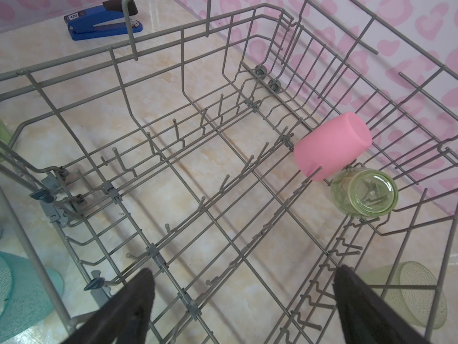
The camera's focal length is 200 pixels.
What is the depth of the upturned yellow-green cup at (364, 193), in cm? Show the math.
True span ≈ 7.0 cm
Opposite edges: (364, 167), (364, 218)
Apparent span = 218 - 167 = 51 px
Distance from the camera = focal length × true span / apparent span = 200 × 7.0 / 51 = 27.5 cm
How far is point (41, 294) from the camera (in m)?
0.212
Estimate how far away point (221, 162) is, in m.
0.398
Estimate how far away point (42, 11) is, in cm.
50.2
